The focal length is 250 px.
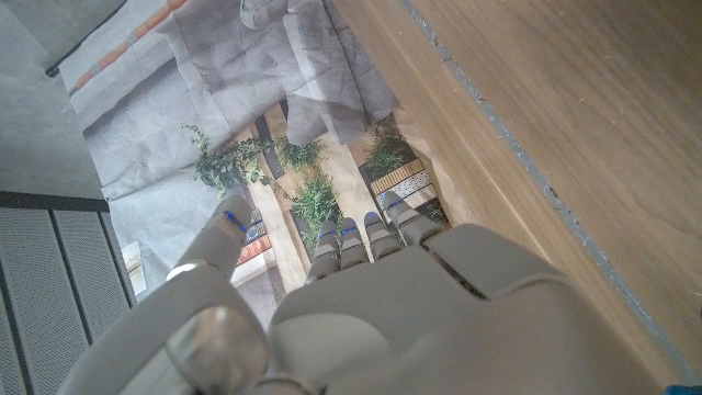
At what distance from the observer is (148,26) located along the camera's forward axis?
2.449ft

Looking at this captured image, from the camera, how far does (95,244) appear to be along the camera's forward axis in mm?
1213

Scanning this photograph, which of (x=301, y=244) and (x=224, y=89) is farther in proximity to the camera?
(x=224, y=89)

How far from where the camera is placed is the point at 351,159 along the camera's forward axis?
1.806 ft

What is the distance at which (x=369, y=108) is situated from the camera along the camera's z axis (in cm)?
57.9

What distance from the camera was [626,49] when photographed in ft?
0.41

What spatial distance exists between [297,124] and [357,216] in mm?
258

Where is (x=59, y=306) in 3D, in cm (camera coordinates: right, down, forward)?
(-116.5, 38.8, 100.4)

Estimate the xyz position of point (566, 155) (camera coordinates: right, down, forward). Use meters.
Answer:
(0.179, -0.036, 0.199)

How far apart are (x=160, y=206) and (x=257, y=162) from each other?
0.31 m

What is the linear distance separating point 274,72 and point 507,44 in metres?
0.58

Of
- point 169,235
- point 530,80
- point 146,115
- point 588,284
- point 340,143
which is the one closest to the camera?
point 530,80

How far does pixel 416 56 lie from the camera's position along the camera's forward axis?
358 mm

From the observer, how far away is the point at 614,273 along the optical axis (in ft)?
0.72

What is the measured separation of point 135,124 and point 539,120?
949mm

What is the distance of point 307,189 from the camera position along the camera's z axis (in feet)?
1.86

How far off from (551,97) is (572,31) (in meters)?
0.05

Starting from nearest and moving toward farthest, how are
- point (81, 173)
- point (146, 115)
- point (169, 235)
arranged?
point (169, 235) < point (146, 115) < point (81, 173)

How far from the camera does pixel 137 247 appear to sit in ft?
2.20

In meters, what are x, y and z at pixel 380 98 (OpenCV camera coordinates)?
(0.081, -0.225, 0.575)

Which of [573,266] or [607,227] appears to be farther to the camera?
[573,266]

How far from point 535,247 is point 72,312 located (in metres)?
1.58

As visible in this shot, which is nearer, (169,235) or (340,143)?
(340,143)
